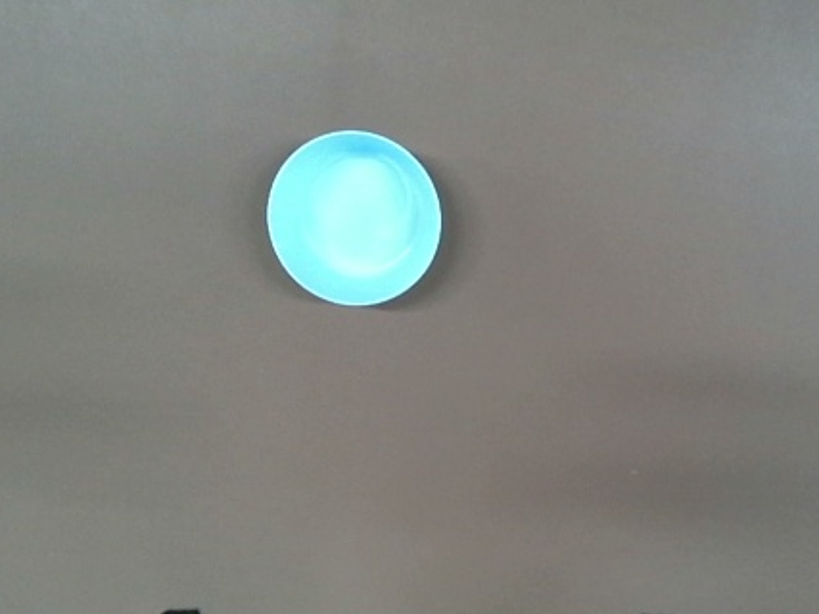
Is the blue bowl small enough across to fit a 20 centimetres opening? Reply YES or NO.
YES.
